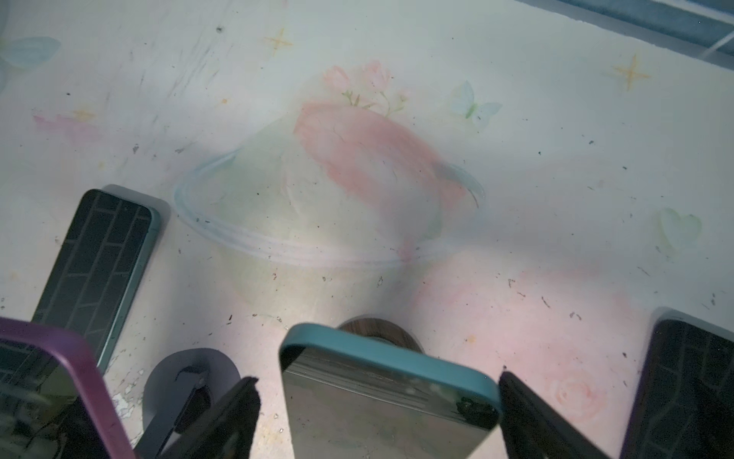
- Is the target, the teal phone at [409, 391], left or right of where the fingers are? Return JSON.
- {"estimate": "right"}
